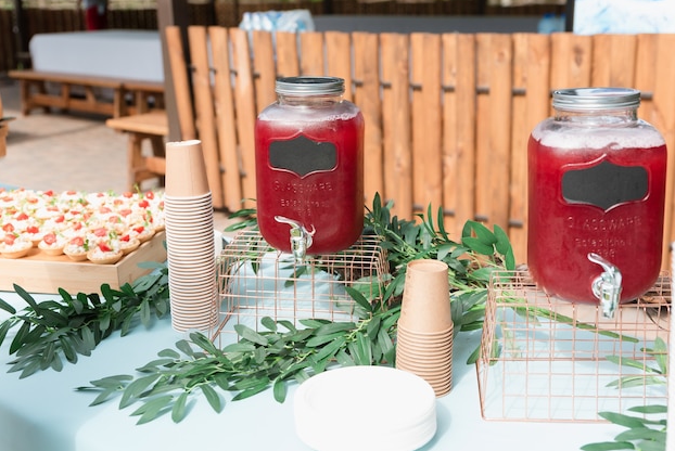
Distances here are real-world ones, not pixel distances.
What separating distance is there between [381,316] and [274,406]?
24cm

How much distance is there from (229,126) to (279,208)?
3.59 metres

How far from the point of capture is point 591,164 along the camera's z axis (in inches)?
40.2

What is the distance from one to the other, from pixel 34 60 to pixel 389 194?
258 inches

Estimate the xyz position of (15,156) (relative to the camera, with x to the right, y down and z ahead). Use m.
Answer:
(-2.95, -0.63, 7.23)

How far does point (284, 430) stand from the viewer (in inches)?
45.0

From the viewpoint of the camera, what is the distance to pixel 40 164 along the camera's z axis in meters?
6.90

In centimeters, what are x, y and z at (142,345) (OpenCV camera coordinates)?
(-35, 22, 143)

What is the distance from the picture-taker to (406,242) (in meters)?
1.61

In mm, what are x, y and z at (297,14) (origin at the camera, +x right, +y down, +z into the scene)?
(-260, -1385, 5172)

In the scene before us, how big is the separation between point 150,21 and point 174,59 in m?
8.14

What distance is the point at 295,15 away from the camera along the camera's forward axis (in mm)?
5121

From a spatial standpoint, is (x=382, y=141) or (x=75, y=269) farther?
(x=382, y=141)

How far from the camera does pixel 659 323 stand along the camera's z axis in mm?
1254

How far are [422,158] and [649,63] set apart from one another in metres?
1.19

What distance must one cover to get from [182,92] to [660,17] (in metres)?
2.81

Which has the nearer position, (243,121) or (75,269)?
(75,269)

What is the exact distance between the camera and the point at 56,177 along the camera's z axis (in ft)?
21.0

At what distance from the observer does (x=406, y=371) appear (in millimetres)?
1207

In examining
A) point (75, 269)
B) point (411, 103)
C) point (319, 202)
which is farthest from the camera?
point (411, 103)

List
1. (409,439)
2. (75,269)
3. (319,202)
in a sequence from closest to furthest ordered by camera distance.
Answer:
(409,439)
(319,202)
(75,269)

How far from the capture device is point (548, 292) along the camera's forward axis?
112 centimetres

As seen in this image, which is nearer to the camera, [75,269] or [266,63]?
[75,269]
